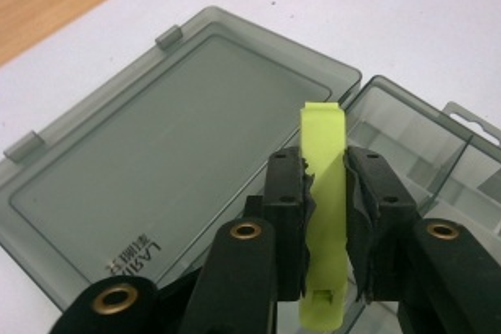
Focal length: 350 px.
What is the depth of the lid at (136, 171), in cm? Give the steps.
Physical span ≈ 20.6 cm
Opposite edges: (28, 272), (282, 38)
Apparent span = sqrt((282 - 28)^2 + (272 - 38)^2) = 345 px
Distance = focal length * physical span / apparent span = 350 * 20.6 / 345 = 20.9 cm
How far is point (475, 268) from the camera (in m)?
0.064
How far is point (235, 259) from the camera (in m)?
0.066
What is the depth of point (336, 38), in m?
0.271
